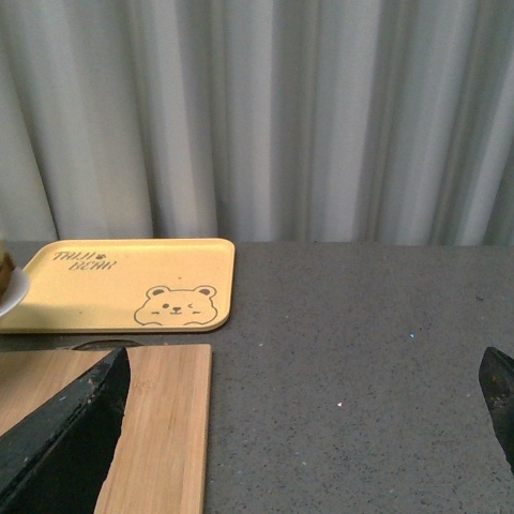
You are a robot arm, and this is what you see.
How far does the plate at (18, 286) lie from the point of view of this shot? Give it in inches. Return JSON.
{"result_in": 16.0}
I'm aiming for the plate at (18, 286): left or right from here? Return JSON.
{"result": "left"}
